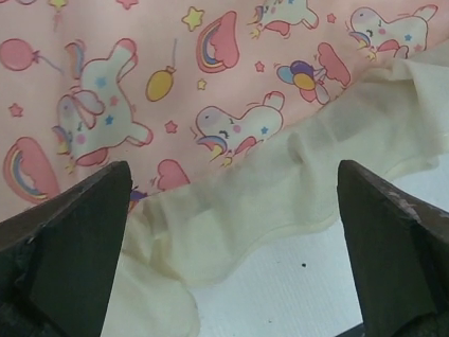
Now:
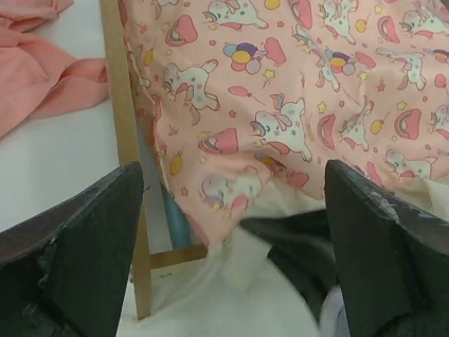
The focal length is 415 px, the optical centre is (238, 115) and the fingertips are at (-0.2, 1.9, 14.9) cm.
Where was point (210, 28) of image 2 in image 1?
out of view
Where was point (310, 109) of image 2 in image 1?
[170, 36]
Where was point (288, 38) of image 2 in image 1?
out of view
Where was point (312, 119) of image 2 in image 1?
[180, 49]
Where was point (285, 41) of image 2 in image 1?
out of view
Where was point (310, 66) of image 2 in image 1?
out of view
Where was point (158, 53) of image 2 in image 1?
out of view
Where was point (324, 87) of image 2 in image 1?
out of view
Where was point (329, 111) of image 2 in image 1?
[216, 13]
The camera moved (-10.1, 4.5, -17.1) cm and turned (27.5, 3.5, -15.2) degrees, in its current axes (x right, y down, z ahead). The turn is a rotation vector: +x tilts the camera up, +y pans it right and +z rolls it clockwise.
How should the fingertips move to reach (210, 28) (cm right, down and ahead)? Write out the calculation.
In image 1: out of view, so can't triangulate
Depth: about 36.7 cm
Right of the camera = (x - centre x) * depth / focal length = (210 - 238) * 36.7 / 415 = -2.5 cm
Down from the camera = (y - centre y) * depth / focal length = (28 - 115) * 36.7 / 415 = -7.7 cm
From the fingertips = (right, down, depth) - fingertips = (-2.5, -7.7, 36.7) - (-0.2, 1.9, 14.9) = (-2.3, -9.6, 21.8) cm
Between the fingers? no
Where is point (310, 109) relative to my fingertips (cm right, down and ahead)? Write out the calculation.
In image 1: (170, 36)
Lens distortion: small
Without the rotation = (170, 36) rotated by (-27.5, -3.5, 15.2) degrees = (139, 218)
Shift in x = 139 - 310 = -171 px
Pixels from centre = 139 - 238 = -99 px
Depth = (focal length * move right - pixels from centre * move ahead) / shift = (415 * (-10.1) - (-99) * (-17.1)) / (-171) = (-4191.5 - 1692.9) / (-171) = -5884.4 / (-171) = 34.4 cm
Right of the camera = (x - centre x) * depth / focal length = (310 - 238) * 34.4 / 415 = 6.0 cm
Down from the camera = (y - centre y) * depth / focal length = (109 - 115) * 34.4 / 415 = -0.5 cm
From the fingertips = (right, down, depth) - fingertips = (6.0, -0.5, 34.4) - (-0.2, 1.9, 14.9) = (6.2, -2.4, 19.5) cm
Between the fingers? no
